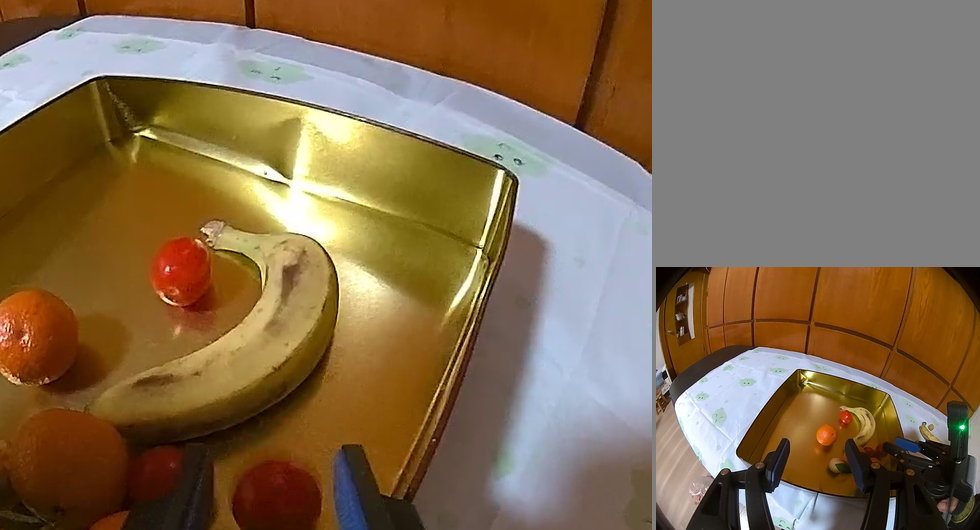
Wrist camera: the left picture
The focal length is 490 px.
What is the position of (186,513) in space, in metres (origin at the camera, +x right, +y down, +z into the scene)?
(-0.027, 0.048, 0.084)

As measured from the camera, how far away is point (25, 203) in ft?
0.890

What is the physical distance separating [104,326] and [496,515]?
0.184 m

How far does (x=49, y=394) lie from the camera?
178 millimetres

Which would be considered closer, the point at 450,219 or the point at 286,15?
the point at 450,219

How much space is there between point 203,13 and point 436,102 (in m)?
0.356

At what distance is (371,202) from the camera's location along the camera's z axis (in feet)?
0.870

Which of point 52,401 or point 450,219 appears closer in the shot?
point 52,401

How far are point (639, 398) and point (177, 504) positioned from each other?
0.217m

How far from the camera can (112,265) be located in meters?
0.233

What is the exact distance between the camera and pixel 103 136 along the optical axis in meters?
0.316

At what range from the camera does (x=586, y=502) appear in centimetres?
16.2

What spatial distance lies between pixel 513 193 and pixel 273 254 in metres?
0.107

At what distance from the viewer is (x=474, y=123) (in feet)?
1.175

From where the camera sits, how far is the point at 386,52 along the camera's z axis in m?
0.461

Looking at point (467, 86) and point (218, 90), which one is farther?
point (467, 86)

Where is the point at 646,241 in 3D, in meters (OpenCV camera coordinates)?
(0.215, -0.022, 0.280)

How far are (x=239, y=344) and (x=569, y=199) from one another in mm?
246

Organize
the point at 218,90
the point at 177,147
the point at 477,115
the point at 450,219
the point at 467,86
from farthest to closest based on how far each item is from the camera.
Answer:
1. the point at 467,86
2. the point at 477,115
3. the point at 177,147
4. the point at 218,90
5. the point at 450,219

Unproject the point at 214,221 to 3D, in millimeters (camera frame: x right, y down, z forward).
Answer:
(-55, -22, 240)

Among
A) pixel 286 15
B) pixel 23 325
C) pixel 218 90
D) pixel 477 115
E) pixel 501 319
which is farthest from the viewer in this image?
pixel 286 15

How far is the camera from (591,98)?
14.46 inches

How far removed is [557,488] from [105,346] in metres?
0.200
